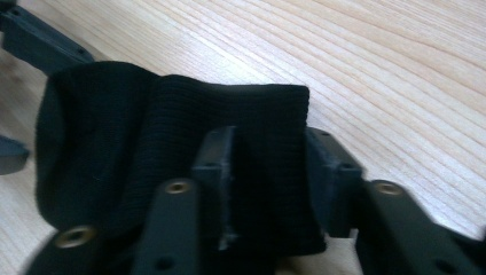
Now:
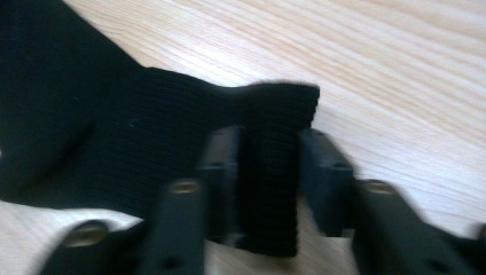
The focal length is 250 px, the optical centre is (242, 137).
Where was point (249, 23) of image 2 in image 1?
[337, 110]
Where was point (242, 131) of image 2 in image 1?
on the gripper
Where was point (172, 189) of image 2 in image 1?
on the gripper
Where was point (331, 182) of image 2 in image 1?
on the gripper
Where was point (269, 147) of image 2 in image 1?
moved
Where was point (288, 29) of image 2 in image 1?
[387, 127]
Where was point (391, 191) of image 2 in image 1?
on the gripper
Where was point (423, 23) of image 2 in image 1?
out of view
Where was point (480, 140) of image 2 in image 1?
out of view
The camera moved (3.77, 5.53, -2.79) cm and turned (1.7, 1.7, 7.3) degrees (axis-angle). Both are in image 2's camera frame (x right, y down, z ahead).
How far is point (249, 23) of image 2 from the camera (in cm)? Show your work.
In image 1: (337, 110)
Lens distortion: small
Corrected for the turn = (337, 110) rotated by (-1.7, -1.7, -7.3) degrees = (325, 107)
Parallax in y = 107 - 23 = 84 px
Pixels from centre = 107 - 137 = -30 px
Depth = (focal length × move down - pixels from centre × move ahead) / parallax = (250 × 5.53 - (-30) × (-2.79)) / 84 = (1382.5 - 83.7) / 84 = 1298.8 / 84 = 15.5 cm
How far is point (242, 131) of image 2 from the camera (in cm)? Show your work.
In image 1: it moves with the camera, so can't triangulate
Estimated depth ≈ 9.8 cm
